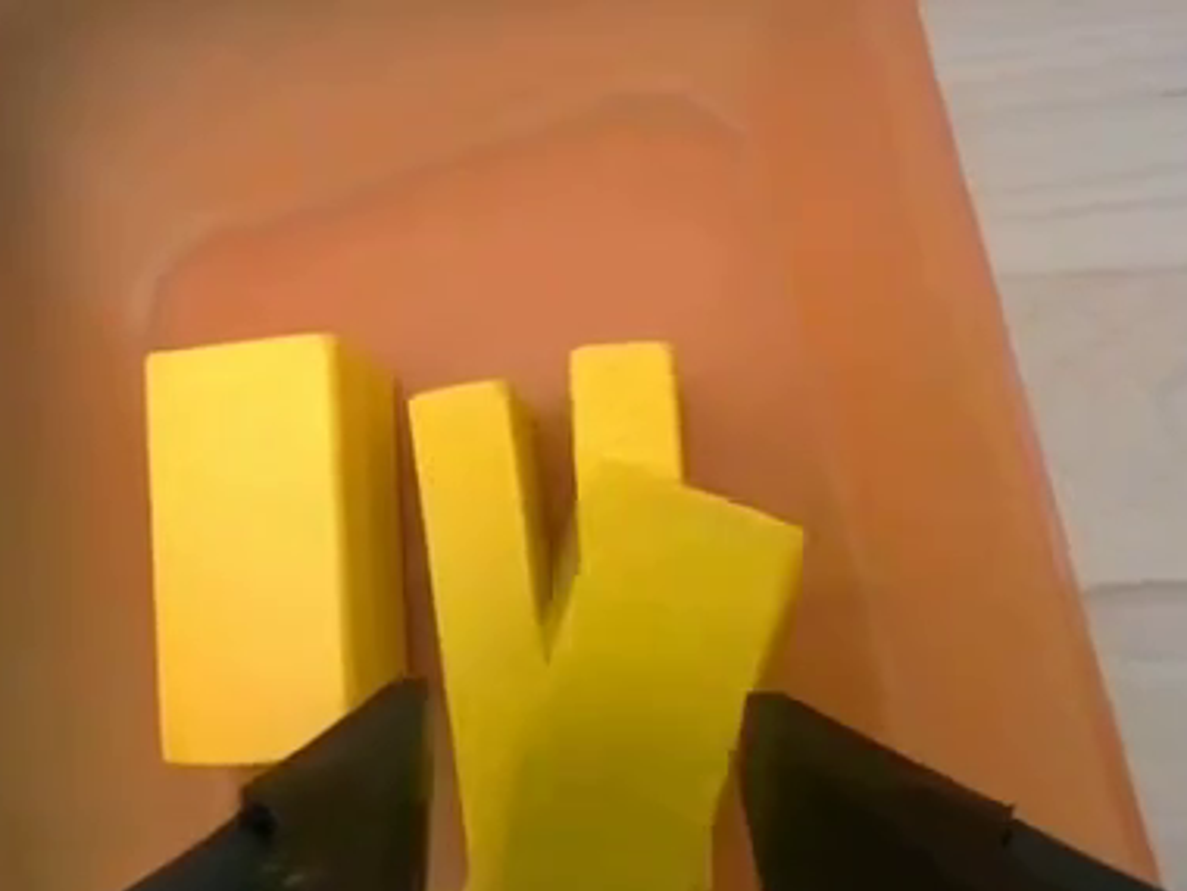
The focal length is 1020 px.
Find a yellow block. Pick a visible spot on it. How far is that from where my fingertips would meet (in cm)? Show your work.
Where the fingertips would meet: at (605, 751), depth ≈ 11.0 cm
Yellow block: at (270, 407), depth ≈ 14.0 cm
Ahead = object depth - fingertip depth = 14.0 - 11.0 = 3.0 cm
Right of the fingertips ≈ -4.3 cm
Down from the fingertips ≈ -4.2 cm
Distance = sqrt(ahead^2 + right^2 + down^2) = sqrt(3.0^2 + (-4.3)^2 + (-4.2)^2) = 6.7 cm
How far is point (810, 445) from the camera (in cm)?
16.1
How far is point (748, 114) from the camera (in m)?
0.166
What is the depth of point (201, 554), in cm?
14.2
